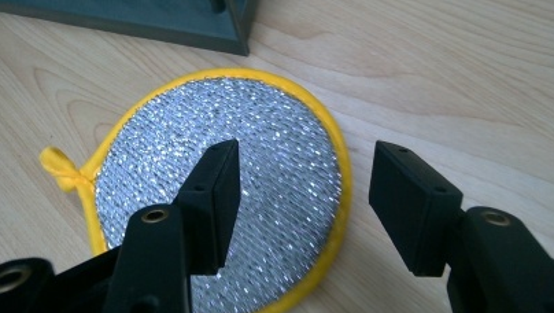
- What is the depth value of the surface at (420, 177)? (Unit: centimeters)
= 7.7
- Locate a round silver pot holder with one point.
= (279, 184)
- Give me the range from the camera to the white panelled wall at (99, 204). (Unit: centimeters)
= Not visible
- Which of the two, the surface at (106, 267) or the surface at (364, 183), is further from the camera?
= surface at (364, 183)
